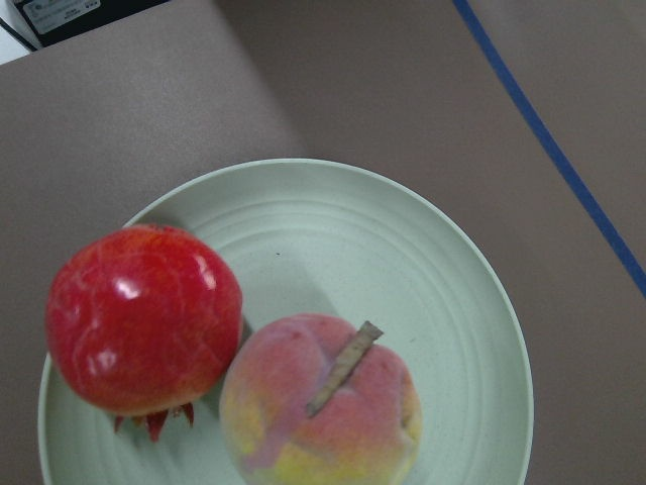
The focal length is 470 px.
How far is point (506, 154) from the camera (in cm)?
29.9
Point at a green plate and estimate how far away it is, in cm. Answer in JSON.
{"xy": [434, 294], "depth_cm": 25.6}
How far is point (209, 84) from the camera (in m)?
0.279
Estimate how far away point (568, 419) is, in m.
0.266
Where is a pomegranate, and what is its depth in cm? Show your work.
Position in the image: (141, 319)
Edges: (89, 401), (197, 239)
Size in pixels = √((197 - 89)² + (401 - 239)²) = 195 px
Real size ≈ 7.3 cm
Depth = focal length · real size / size in pixels = 470 · 7.3 / 195 = 17.6 cm
